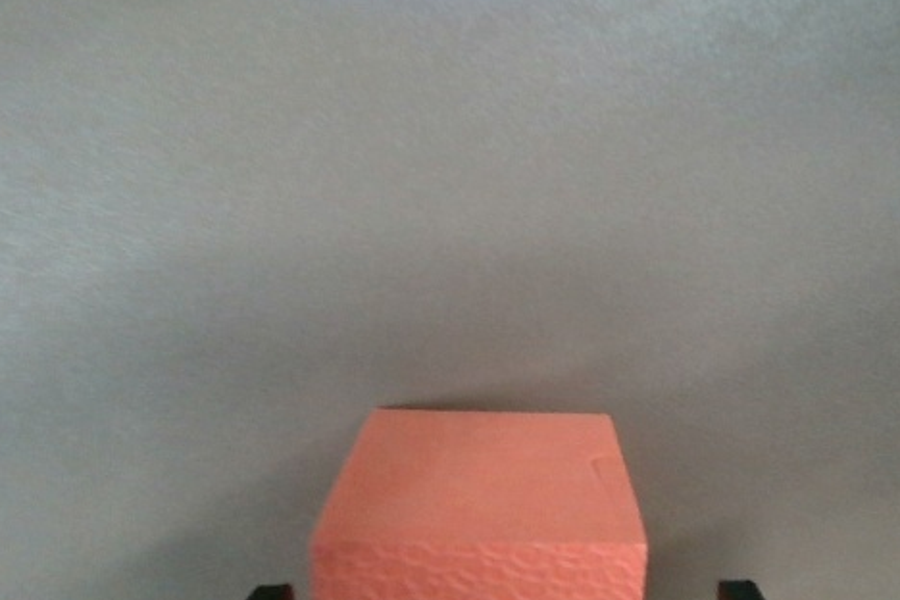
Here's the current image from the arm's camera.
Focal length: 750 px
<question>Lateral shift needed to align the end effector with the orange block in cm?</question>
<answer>0.3 left</answer>
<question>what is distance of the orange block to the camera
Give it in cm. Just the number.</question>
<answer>12.4</answer>
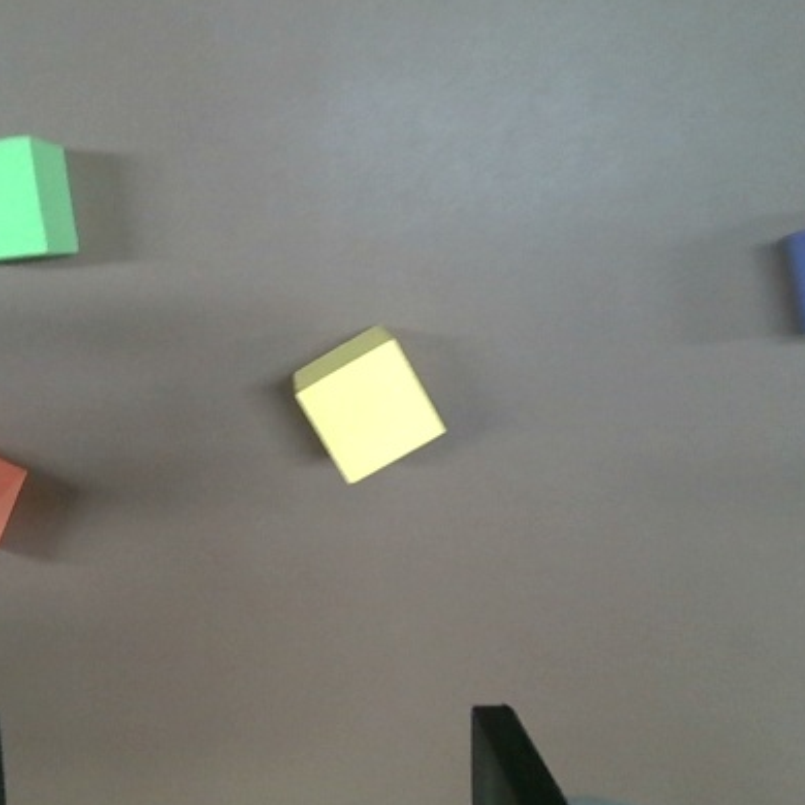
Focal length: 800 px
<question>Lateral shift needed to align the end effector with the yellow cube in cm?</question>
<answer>5.7 right</answer>
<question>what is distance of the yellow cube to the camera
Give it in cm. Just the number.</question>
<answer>43.3</answer>
